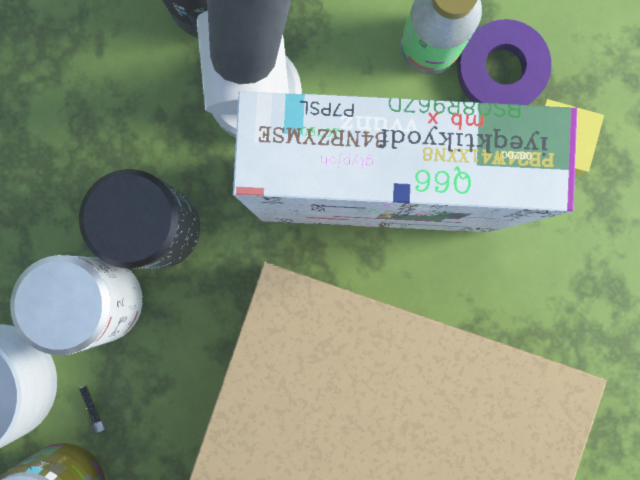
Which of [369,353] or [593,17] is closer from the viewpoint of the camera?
[369,353]

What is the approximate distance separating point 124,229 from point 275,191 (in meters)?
0.17

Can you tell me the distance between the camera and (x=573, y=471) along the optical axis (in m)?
0.65

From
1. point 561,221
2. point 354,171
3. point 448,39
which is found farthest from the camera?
point 561,221

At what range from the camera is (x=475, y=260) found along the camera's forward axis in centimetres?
74.1

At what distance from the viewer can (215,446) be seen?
0.65m

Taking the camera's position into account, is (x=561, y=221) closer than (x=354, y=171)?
No

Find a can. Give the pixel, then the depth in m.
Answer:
[74,303], 0.618 m

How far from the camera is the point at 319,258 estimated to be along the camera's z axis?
2.431 ft

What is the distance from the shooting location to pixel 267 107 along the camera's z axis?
49.2 centimetres

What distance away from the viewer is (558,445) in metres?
0.65

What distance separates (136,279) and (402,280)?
8.18 inches

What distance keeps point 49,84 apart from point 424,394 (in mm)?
380

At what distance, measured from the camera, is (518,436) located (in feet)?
2.12

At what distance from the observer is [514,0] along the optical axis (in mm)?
748

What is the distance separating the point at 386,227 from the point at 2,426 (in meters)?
0.34

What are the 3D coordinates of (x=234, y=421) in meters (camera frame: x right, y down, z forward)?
(-0.059, 0.125, 0.647)

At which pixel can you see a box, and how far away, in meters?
(403, 161), 0.491 meters

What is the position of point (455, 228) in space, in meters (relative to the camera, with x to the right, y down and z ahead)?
(0.102, -0.009, 0.709)
